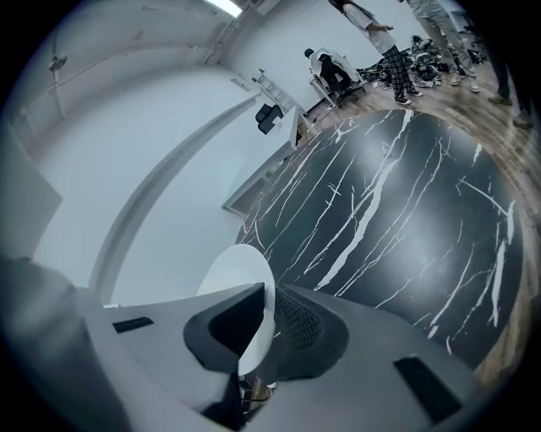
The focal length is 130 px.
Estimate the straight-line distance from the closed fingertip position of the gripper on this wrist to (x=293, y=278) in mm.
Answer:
165

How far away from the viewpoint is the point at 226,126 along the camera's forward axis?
5.740ft

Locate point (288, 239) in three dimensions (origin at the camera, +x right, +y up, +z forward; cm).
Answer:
(4.6, -5.1, 31.7)

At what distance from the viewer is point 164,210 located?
96.0 cm

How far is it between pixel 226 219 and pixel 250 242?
944 mm

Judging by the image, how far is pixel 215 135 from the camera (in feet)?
5.122

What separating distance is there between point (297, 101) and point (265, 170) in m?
3.537

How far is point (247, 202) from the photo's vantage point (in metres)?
1.514

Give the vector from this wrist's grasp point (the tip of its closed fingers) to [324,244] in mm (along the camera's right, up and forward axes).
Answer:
(109, 5, 124)

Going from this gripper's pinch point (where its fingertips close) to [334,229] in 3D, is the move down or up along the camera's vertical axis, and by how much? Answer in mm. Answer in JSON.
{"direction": "up", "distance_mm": 34}

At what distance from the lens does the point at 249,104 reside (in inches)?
94.45

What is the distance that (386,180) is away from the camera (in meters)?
0.177

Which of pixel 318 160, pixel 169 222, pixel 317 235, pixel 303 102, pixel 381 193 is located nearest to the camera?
pixel 381 193

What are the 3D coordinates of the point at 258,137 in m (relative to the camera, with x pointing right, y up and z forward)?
(-0.226, 1.514, 2.149)

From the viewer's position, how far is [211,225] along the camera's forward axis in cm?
120.3

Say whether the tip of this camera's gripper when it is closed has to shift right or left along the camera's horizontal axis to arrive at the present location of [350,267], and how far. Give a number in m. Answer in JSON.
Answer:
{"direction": "right", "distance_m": 0.130}

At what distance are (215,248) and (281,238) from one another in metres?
1.016

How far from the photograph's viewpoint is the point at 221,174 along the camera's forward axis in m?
1.452

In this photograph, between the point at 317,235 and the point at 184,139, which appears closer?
the point at 317,235

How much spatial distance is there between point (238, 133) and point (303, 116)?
115.1cm

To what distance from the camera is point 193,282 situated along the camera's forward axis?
3.091ft

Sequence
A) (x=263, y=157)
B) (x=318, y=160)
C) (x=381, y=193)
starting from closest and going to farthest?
1. (x=381, y=193)
2. (x=318, y=160)
3. (x=263, y=157)

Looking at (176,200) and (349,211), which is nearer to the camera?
(349,211)

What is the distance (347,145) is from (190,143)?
1.695 m

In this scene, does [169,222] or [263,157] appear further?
[169,222]

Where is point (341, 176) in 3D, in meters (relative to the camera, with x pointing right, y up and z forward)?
(0.167, 0.099, 0.269)

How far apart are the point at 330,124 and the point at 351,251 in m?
2.610
